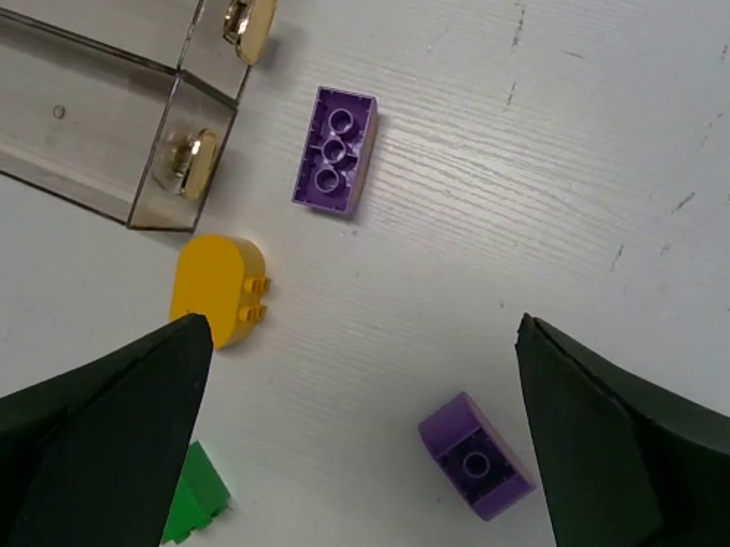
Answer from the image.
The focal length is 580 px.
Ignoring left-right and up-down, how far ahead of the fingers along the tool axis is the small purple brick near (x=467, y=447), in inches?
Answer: 1.3 inches.
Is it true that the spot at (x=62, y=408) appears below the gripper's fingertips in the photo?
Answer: Yes.
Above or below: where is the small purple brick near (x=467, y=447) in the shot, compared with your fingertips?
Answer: Below.
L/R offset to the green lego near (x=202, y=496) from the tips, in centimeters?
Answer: 9.6 centimeters to the left.
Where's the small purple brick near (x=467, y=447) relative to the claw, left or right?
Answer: Right.
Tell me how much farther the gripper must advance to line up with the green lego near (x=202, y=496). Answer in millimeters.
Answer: 19 millimeters.
